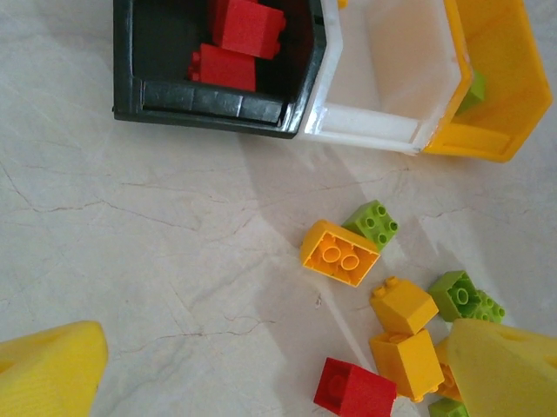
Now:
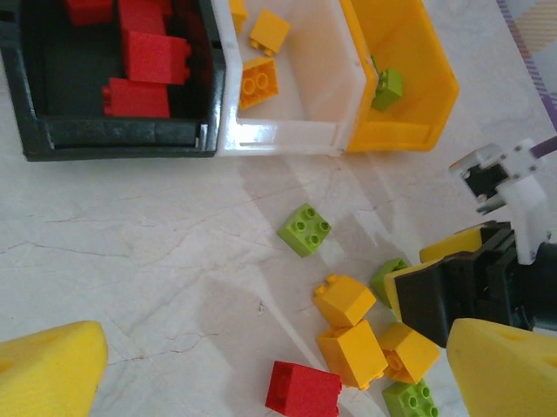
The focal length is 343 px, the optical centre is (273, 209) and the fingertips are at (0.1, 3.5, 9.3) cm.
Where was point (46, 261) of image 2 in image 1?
[118, 223]
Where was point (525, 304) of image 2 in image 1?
out of view
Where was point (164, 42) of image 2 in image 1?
[262, 12]
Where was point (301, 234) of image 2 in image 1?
[370, 231]
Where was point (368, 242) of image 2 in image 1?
[430, 250]
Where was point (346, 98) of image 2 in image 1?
[435, 95]
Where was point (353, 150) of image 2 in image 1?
[429, 151]
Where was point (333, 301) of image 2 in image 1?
[395, 305]
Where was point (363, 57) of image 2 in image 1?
[460, 54]
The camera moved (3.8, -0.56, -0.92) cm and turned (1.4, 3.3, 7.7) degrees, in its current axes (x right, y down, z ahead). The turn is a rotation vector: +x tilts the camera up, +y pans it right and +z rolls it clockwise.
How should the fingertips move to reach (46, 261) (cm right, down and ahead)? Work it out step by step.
Same point in image 1: (118, 223)
Lens distortion: small
Corrected for the turn = (118, 223) rotated by (-1.4, -3.3, -7.7) degrees = (97, 255)
Parallax in x = 97 − 46 = 51 px
Pixels from centre = 97 − 273 = -176 px
Depth = (focal length × move right − pixels from centre × move ahead) / parallax = (343 × 3.8 − (-176) × (-0.92)) / 51 = (1303.4 − 161.92) / 51 = 1141.48 / 51 = 22.4 cm
Right of the camera ≈ -15.0 cm
Down from the camera ≈ 3.4 cm
From the fingertips = (right, down, depth) − fingertips = (-15.0, 3.4, 22.4) − (0.1, 3.5, 9.3) = (-15.1, -0.1, 13.1) cm
Between the fingers? no
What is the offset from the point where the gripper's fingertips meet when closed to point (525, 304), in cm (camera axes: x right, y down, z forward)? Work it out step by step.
Same point in image 1: out of view, so can't triangulate
Depth ≈ 21.1 cm
Right of the camera ≈ 15.7 cm
Down from the camera ≈ 5.9 cm
From the fingertips = (right, down, depth) − fingertips = (15.7, 5.9, 21.1) − (0.1, 3.5, 9.3) = (15.6, 2.4, 11.8) cm
Between the fingers? no
